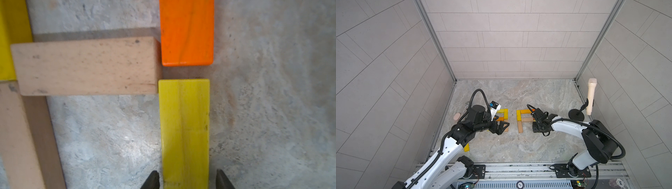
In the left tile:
The lateral shift required before the jaws line up with the tan crossbar located at 86,66 is 6cm left.
Getting the fingertips onto the yellow block located at 185,138 requires moving 0cm left, 3cm up and 0cm back.
The gap between the jaw tips and the orange bar located at 186,18 is about 9cm.
